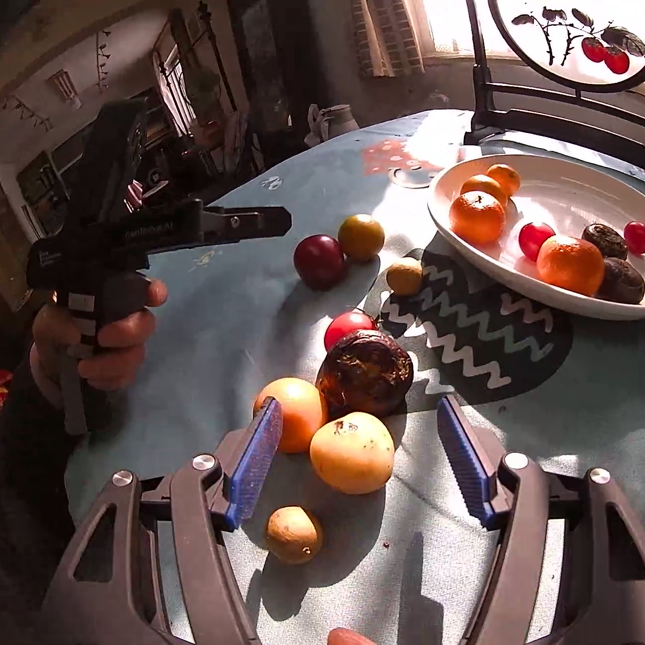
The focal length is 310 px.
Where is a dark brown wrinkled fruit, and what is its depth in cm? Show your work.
Pixel: (366, 372)
Endpoints: (317, 375), (413, 371)
Span in pixels = sqrt((413 - 317)**2 + (375 - 371)**2) = 96 px
Actual span ~ 4.9 cm
Depth = focal length * actual span / span in pixels = 310 * 4.9 / 96 = 15.8 cm
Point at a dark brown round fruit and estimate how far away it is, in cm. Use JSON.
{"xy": [623, 283], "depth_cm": 13.9}
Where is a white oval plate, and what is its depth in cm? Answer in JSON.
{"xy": [568, 195], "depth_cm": 25.5}
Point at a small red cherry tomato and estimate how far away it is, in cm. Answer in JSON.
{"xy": [535, 233], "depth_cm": 18.5}
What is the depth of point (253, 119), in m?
1.562
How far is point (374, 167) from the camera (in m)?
0.379
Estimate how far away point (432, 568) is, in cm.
9.8
